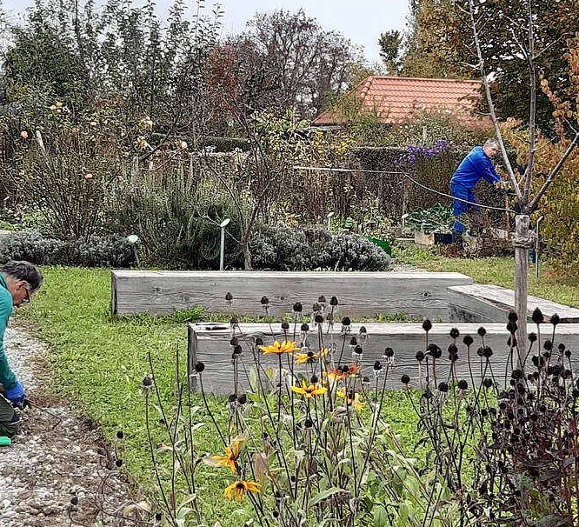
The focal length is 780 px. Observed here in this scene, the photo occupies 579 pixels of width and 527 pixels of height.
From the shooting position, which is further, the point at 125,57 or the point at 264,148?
the point at 125,57

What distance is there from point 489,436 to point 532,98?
62.1 inches

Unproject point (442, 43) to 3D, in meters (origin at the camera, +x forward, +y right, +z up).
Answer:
(13.05, 2.58, 3.71)

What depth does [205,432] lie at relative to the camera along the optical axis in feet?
12.6

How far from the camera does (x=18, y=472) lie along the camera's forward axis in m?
3.40

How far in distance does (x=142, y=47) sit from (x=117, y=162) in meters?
6.00

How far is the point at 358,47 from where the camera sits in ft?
104

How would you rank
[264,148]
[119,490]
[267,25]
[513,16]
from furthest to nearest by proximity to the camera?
[267,25] → [513,16] → [264,148] → [119,490]

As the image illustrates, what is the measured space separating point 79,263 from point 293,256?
2.68m

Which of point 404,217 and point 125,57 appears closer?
point 404,217

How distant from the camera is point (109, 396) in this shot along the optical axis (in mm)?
4427

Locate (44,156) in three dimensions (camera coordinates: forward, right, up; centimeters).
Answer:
(971, -306, 134)

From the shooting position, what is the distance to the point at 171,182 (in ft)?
30.5

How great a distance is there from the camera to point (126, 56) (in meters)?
15.7

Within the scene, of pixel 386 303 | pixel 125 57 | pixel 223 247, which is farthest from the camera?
pixel 125 57

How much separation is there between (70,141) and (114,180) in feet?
3.57

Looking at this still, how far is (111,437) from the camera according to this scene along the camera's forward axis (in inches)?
148

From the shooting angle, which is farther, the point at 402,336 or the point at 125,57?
the point at 125,57

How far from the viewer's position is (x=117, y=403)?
431 centimetres

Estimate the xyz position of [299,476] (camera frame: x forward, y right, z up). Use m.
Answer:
(2.44, 0.03, -0.67)

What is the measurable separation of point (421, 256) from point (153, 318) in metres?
5.69

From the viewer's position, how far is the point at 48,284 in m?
7.92

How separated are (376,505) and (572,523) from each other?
60cm
